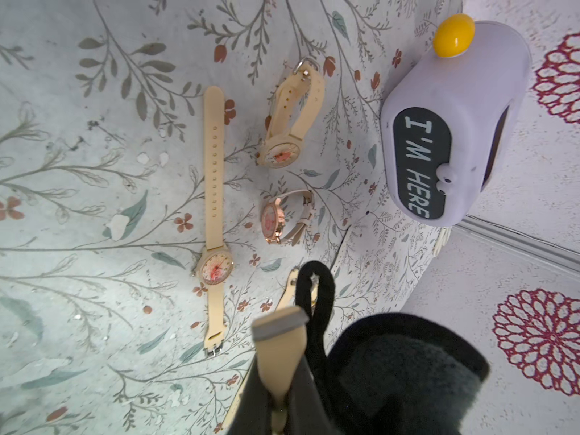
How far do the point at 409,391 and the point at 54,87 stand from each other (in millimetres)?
200

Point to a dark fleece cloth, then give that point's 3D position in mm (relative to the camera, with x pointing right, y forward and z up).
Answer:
[406, 371], at (50, 106, -62)

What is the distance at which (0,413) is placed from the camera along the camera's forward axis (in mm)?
142

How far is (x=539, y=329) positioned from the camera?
23.47 inches

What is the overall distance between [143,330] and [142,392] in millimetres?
65

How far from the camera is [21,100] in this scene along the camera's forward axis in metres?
0.102

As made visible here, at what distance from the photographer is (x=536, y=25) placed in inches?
12.79

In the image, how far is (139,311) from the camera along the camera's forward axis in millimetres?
177

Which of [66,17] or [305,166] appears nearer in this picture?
[66,17]

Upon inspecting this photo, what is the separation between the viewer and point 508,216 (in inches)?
24.32

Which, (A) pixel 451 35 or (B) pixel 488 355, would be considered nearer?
(A) pixel 451 35

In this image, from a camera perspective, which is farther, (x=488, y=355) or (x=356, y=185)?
(x=488, y=355)

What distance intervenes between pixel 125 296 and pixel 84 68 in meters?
0.129

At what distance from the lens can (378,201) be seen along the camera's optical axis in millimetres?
357

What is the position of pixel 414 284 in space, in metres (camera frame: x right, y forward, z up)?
(0.338, 0.675, -0.171)

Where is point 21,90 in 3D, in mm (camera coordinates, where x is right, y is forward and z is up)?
(-116, 101, 51)

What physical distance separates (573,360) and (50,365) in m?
0.897

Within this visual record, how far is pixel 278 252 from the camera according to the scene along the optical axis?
0.253 metres
